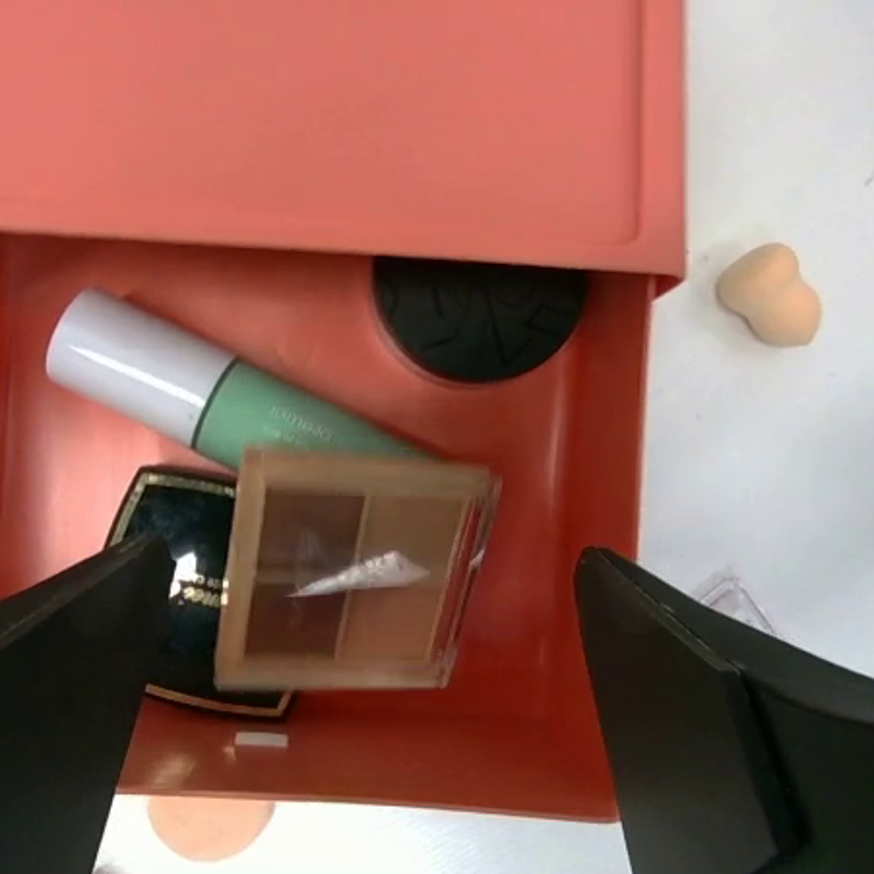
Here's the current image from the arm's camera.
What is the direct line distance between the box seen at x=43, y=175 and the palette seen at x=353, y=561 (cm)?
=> 11.5
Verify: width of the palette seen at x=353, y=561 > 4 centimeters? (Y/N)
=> Y
